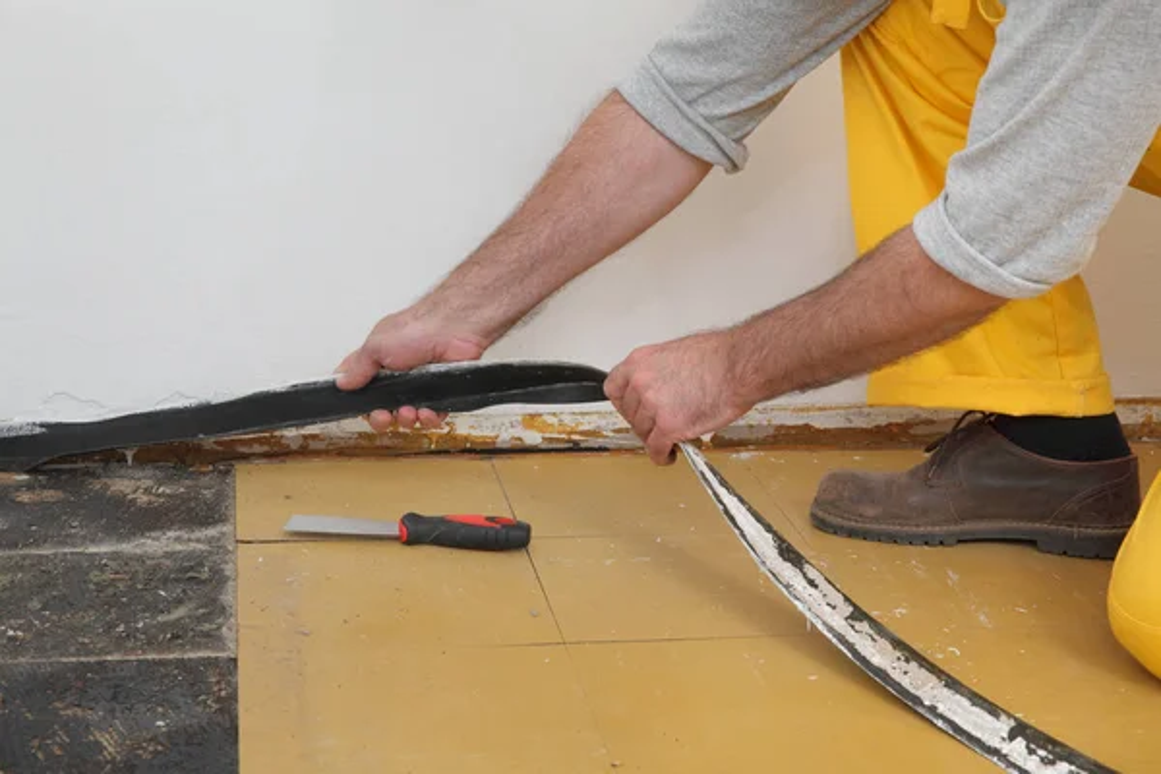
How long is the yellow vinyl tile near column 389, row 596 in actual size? 0.28 meters.
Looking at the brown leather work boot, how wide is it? 0.12 meters.
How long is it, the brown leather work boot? 0.31 meters.
